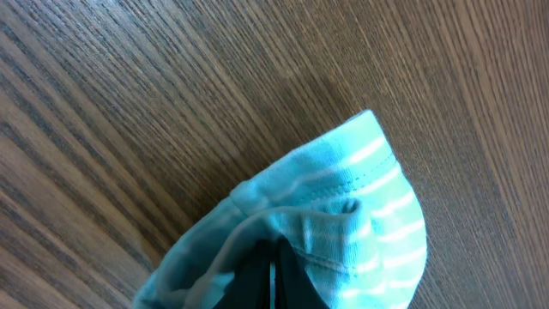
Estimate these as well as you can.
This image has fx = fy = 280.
[request] distance camera the surface at column 109, row 236
[reply] Roughly 0.088 m
[request] What's the z-distance of the surface at column 354, row 190 from the camera?
[reply] Roughly 0.099 m
[request] Say which is nearer to the lens: the surface at column 39, row 87 or the surface at column 367, row 139.
[reply] The surface at column 39, row 87
[request] Which object has the greater depth, the surface at column 397, row 231 or the surface at column 119, row 236?
[reply] The surface at column 397, row 231
[request] camera to the surface at column 89, row 27 distance pls
[reply] Roughly 0.075 m
